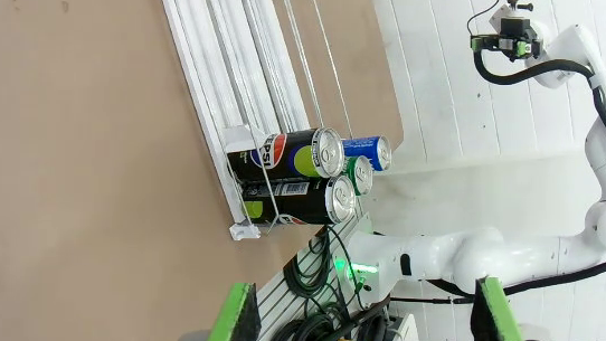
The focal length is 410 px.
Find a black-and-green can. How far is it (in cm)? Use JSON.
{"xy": [310, 152], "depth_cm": 41.9}
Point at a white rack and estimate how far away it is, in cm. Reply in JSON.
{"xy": [220, 9], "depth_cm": 50.5}
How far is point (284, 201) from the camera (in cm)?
46.3
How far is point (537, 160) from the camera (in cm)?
172.6
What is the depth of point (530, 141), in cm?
174.6
